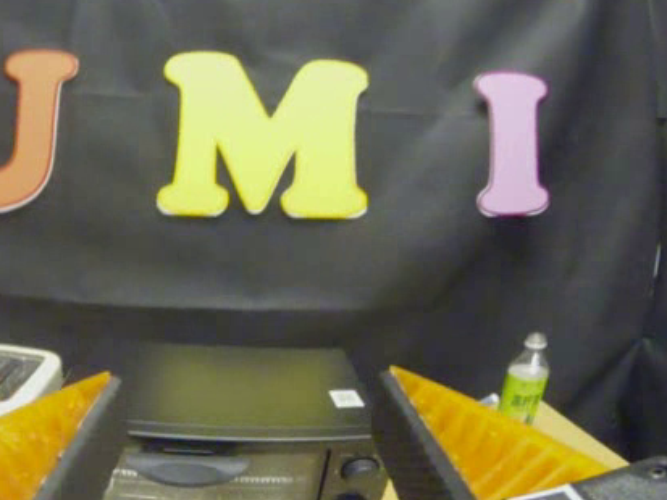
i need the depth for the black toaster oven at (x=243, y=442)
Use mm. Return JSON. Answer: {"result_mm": 425}
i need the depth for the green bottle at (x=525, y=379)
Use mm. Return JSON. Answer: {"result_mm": 675}
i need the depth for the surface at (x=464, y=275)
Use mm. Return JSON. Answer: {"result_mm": 928}
